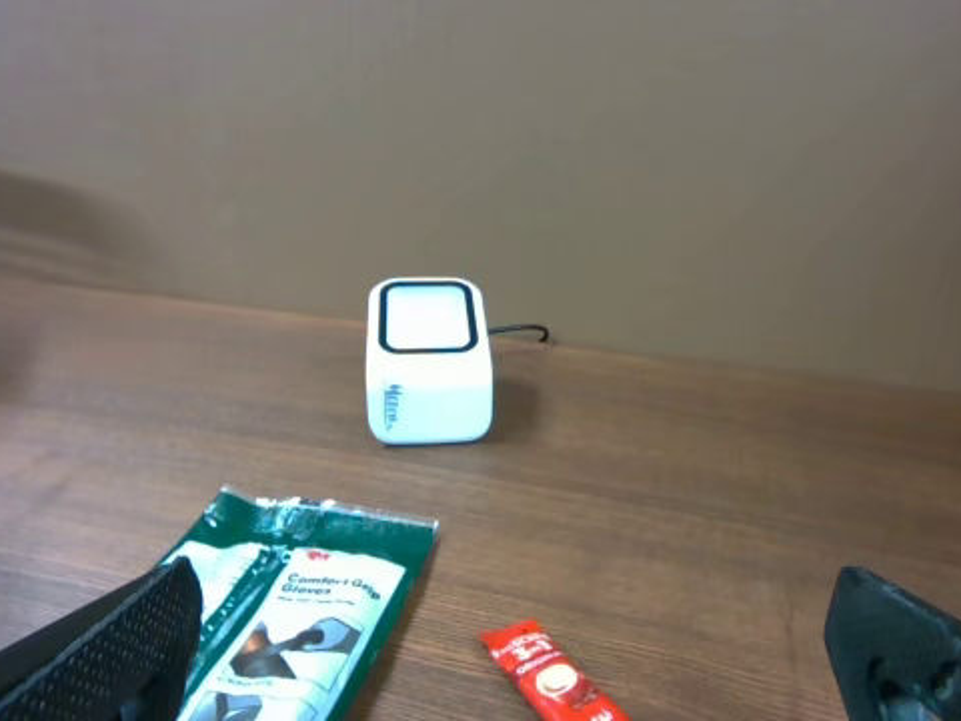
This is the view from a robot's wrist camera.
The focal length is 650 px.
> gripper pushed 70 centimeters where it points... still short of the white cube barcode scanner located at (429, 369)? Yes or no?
no
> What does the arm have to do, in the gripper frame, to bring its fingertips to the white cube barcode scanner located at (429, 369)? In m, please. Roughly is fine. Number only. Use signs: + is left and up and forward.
0.06, -0.12, 0.33
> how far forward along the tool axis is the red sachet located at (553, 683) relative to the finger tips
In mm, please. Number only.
127
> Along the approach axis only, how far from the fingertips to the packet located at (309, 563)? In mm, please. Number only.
189
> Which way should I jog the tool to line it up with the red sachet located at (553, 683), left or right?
right
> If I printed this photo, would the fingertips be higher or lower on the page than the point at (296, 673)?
higher
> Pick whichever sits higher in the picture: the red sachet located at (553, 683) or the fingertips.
the fingertips
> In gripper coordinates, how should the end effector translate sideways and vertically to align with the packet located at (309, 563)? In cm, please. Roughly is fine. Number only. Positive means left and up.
11, -16
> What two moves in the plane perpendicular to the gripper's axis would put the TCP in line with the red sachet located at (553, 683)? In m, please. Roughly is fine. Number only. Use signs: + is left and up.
-0.02, -0.18
